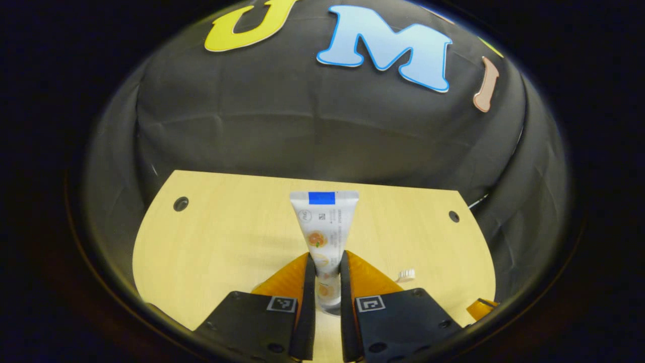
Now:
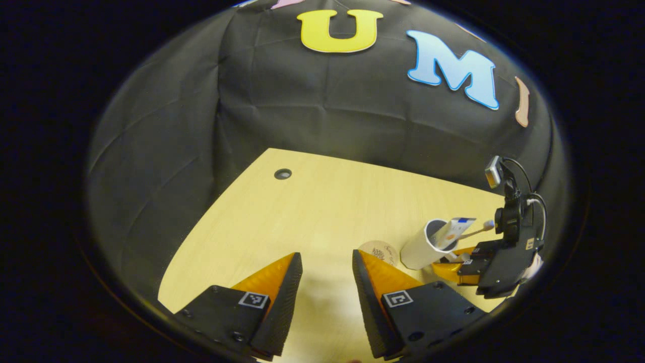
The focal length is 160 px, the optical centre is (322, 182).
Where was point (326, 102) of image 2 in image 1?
[220, 109]
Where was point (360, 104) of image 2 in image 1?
[255, 105]
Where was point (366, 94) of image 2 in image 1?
[261, 92]
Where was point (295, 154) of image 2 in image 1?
[195, 176]
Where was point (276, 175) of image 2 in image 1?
[175, 206]
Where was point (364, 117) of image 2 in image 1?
[262, 120]
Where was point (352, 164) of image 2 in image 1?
[253, 181]
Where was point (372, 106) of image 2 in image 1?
[269, 106]
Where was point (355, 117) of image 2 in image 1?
[251, 123]
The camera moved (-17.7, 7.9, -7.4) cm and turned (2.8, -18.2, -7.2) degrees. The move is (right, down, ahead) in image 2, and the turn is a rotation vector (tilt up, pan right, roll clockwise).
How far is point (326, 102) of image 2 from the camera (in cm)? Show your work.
In image 1: (220, 109)
Lens distortion: too large to triangulate
Depth by eye ≈ 56.8 cm
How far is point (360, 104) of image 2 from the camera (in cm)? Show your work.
In image 1: (255, 105)
Lens distortion: too large to triangulate
Depth by eye ≈ 53.5 cm
